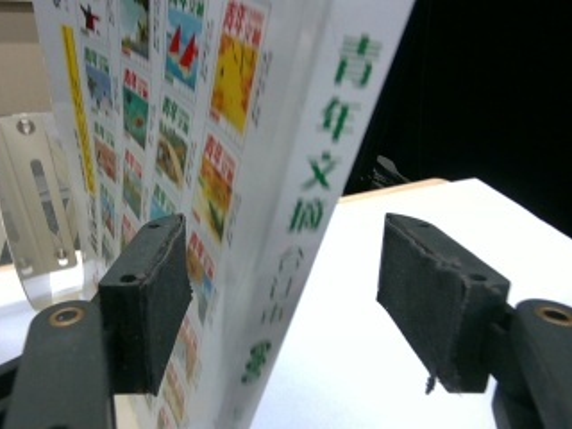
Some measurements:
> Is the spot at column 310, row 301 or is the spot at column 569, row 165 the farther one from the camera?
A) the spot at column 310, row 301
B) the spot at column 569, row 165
B
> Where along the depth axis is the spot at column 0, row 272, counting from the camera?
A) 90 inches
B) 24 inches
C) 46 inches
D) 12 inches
D
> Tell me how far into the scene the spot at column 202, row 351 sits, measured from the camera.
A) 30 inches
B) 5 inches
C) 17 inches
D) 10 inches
B
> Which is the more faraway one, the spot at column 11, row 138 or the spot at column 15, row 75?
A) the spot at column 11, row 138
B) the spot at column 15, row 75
B
